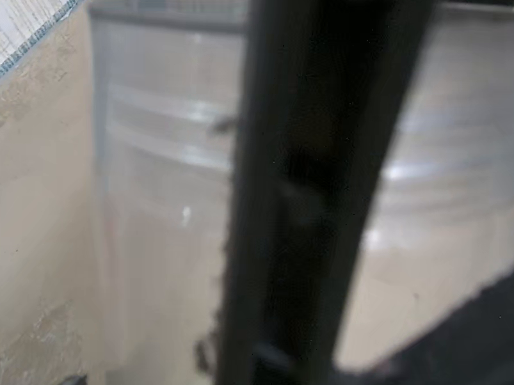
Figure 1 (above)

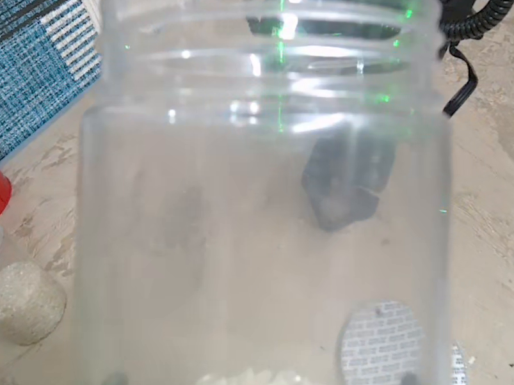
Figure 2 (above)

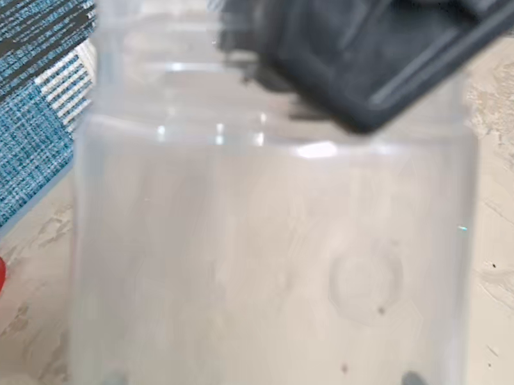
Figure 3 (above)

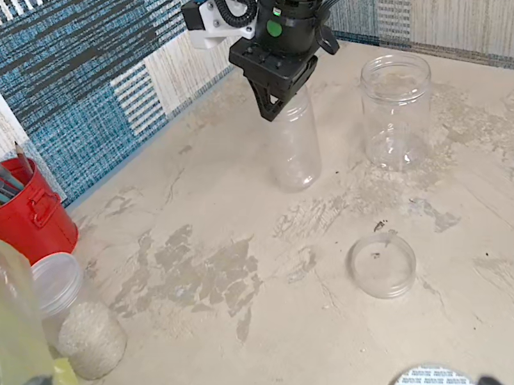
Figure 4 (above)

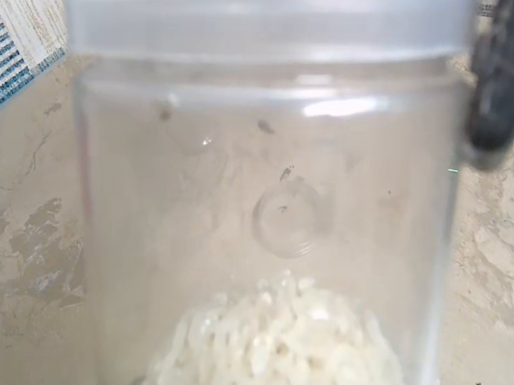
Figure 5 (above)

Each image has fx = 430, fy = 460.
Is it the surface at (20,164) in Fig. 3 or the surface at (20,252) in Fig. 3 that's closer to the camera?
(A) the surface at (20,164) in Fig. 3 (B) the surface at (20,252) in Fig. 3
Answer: B
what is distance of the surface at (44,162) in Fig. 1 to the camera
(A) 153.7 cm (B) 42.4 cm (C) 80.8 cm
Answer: B
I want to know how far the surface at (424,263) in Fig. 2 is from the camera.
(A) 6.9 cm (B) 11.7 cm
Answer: A
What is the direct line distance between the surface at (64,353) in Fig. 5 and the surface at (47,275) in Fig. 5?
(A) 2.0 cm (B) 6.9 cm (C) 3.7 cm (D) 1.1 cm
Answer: B
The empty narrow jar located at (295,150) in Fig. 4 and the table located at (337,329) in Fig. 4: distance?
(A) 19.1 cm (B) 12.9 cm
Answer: A
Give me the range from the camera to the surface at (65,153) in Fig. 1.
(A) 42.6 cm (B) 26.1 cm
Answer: A
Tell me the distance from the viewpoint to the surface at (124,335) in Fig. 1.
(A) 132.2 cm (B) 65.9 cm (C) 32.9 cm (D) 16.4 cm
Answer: C
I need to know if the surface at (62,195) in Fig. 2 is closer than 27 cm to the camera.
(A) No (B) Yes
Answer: A
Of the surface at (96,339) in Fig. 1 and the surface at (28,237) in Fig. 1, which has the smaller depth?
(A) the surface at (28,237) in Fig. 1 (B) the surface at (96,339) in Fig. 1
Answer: B
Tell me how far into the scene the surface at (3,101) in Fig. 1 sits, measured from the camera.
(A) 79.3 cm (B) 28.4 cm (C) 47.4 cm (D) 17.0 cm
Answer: C
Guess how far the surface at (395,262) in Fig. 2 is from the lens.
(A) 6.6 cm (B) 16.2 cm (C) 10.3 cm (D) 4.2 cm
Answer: A
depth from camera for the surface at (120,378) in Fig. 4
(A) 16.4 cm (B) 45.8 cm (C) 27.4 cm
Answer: B
